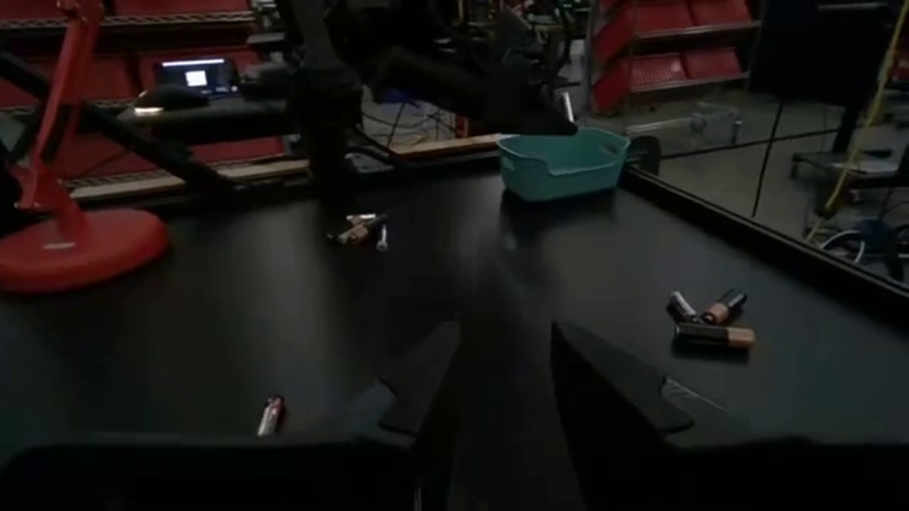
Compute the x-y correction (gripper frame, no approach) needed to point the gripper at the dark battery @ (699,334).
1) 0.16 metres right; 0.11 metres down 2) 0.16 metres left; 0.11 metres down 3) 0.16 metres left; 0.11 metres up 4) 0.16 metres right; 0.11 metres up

1)

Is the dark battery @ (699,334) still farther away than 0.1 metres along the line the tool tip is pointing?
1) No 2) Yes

2)

